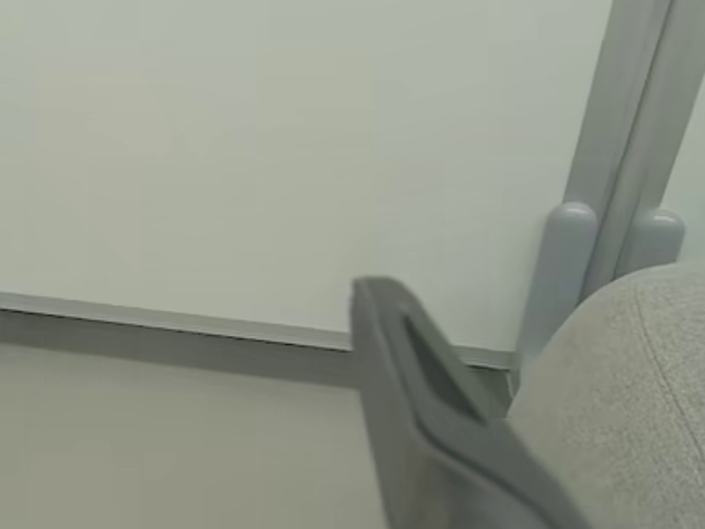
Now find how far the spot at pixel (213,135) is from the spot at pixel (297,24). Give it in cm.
11.9 cm or so.
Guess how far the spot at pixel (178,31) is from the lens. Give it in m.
Approximately 0.717 m.
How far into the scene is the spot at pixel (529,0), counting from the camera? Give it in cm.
The spot at pixel (529,0) sits about 71.2 cm away.
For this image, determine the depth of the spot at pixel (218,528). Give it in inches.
The depth is 29.0 in.
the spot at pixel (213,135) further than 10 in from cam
Yep.
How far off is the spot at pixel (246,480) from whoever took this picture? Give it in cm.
Approximately 78.9 cm.
